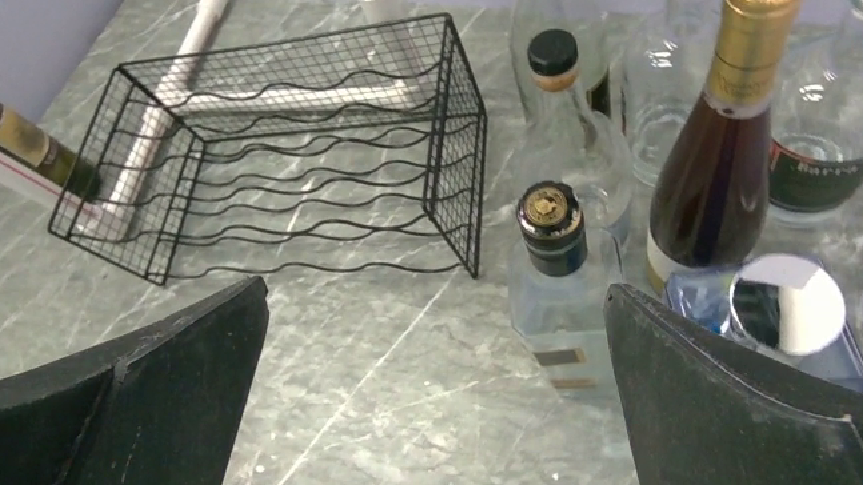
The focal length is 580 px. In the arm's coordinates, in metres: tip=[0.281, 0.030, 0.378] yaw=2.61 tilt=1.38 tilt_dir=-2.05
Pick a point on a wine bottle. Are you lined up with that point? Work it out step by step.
Wine bottle: pixel (710, 193)
Where the gripper would land, going straight down: (572, 454)
Error right in the picture ≈ 0.109 m
Error up in the picture ≈ 0.122 m
Picture right, in the arm's axes = (cos(yaw), sin(yaw)) = (cos(2.61), sin(2.61)) = (-0.862, 0.507)
Picture up, in the arm's axes = (-sin(yaw), cos(yaw)) = (-0.507, -0.862)
Move = error right · picture right + error up · picture up = 0.109 · (-0.862, 0.507) + 0.122 · (-0.507, -0.862) = (-0.156, -0.050) m
New position = tip + move = (0.281, 0.030) + (-0.156, -0.050) = (0.125, -0.020) m
Distance to move = √((-0.156)² + (-0.050)²) = 0.164 m
Lined up (within 0.02 m)? 0.164 ≥ 0.02, so no
